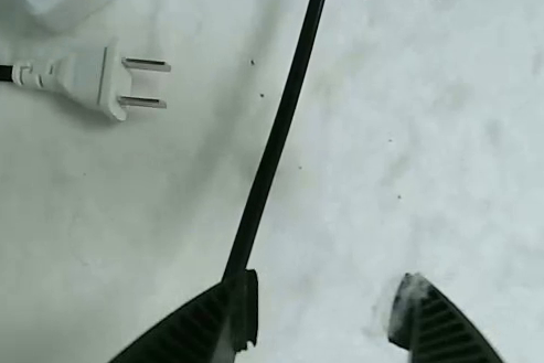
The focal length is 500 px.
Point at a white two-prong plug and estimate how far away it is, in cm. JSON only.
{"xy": [93, 75], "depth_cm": 17.3}
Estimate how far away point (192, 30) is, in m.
0.18
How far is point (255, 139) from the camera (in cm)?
17.9
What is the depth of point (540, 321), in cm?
18.3
